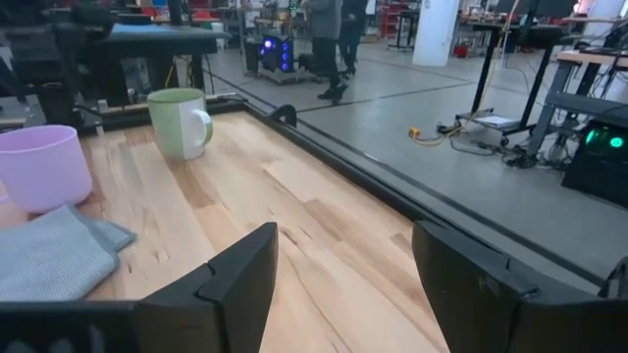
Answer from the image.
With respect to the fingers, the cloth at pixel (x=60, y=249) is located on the left.
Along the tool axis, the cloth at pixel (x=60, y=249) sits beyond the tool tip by 17.9 centimeters.
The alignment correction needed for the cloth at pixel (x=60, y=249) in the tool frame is 27.1 centimeters left and 12.6 centimeters down.
